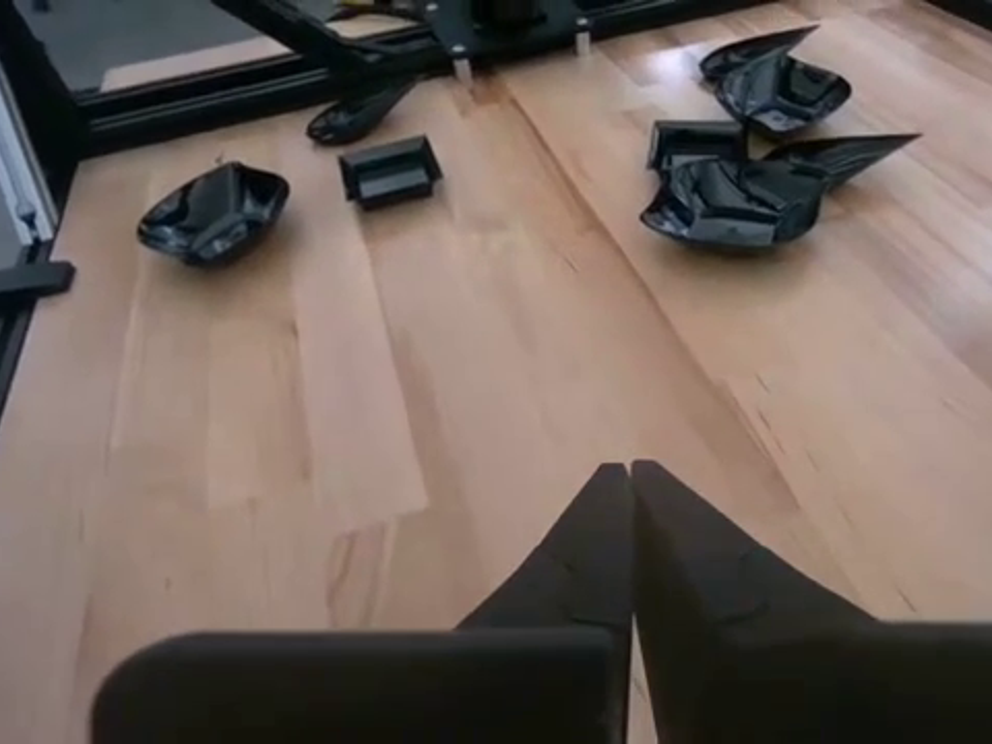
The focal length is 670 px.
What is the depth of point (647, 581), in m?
0.085
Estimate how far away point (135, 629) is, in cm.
25.4
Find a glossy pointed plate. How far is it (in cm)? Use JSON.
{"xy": [207, 224], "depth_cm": 40.4}
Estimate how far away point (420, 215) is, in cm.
42.7
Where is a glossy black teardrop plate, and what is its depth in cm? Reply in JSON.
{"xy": [782, 94], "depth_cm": 46.7}
